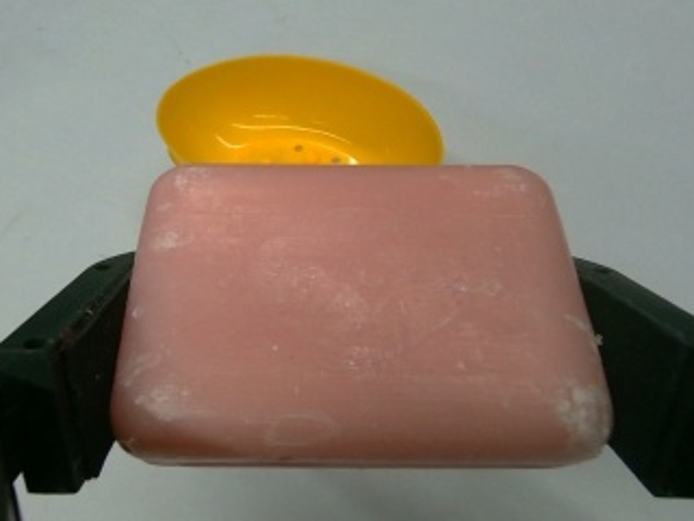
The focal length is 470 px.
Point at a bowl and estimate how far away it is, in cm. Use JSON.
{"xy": [300, 107], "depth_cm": 21.8}
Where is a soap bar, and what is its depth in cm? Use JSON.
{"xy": [356, 315], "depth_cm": 6.8}
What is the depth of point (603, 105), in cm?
23.6
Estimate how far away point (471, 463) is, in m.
0.063
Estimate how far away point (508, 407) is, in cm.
6.1
